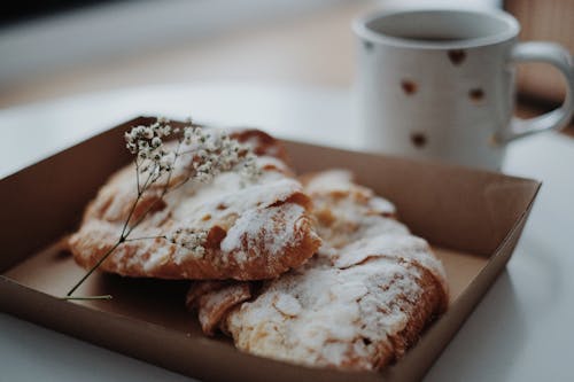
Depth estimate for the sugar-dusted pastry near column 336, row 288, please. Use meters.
Its depth is about 0.46 m.

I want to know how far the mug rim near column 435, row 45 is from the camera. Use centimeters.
59 cm or so.

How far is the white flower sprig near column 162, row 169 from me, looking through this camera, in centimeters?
The camera is 50 cm from the white flower sprig near column 162, row 169.

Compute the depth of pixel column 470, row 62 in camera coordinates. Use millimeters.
Looks like 585 mm.

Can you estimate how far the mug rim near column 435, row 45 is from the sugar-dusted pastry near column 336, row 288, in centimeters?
18 cm

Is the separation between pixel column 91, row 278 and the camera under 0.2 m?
No

